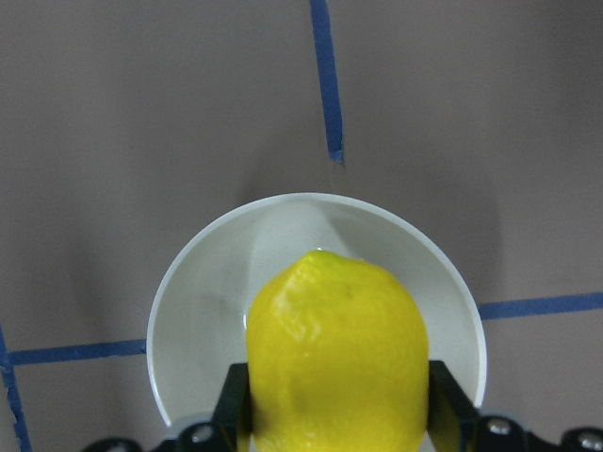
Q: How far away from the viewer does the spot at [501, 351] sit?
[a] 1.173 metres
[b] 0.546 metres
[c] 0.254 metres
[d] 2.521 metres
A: c
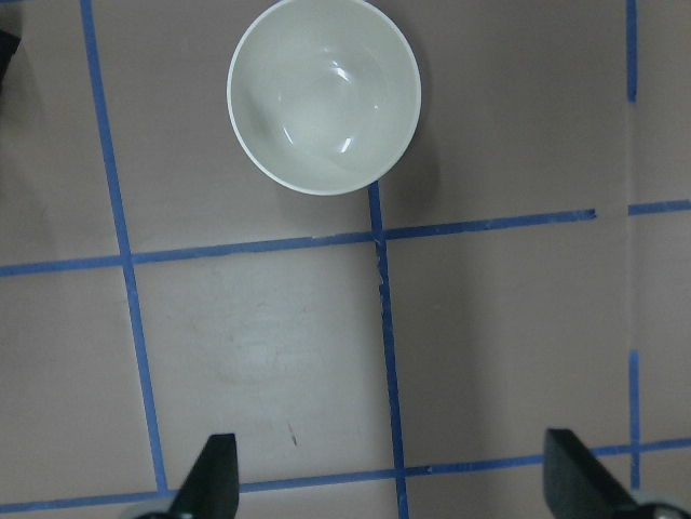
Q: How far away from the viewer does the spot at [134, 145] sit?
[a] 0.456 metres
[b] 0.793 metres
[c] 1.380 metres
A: a
